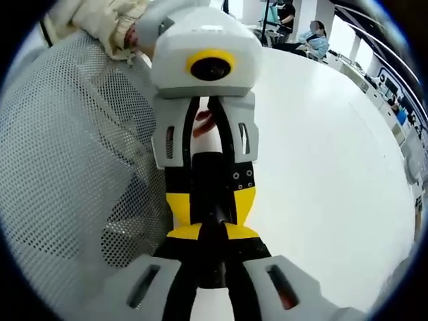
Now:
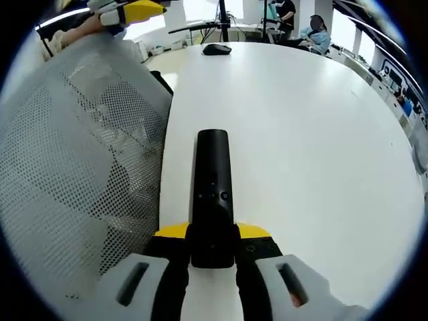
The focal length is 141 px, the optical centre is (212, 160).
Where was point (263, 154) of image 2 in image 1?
[265, 170]
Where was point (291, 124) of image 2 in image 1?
[291, 138]
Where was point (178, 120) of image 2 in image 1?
hidden
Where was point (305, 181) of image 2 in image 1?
[303, 196]
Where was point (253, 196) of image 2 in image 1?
[255, 212]
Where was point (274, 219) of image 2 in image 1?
[274, 233]
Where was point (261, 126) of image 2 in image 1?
[263, 139]
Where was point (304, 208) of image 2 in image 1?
[301, 221]
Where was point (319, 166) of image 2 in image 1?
[316, 182]
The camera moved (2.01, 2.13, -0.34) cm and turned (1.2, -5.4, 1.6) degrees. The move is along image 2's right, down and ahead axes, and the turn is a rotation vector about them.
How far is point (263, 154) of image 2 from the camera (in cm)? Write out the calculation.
Match in image 1: (265, 170)
Lens distortion: small
Without the rotation = (265, 170) rotated by (-1.2, 5.4, -1.6) degrees = (281, 172)
Disparity in x = 281 - 263 = 18 px
Pixels from centre = 281 - 212 = 69 px
Depth = (focal length * move right - pixels from centre * move ahead) / disparity = (141 * 2.01 - 69 * (-0.34)) / 18 = (283.41 - (-23.46)) / 18 = 306.87 / 18 = 17.0 cm
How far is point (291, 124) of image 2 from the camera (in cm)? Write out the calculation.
Match in image 1: (291, 138)
Lens distortion: too large to triangulate
Estimated depth ≈ 18.8 cm
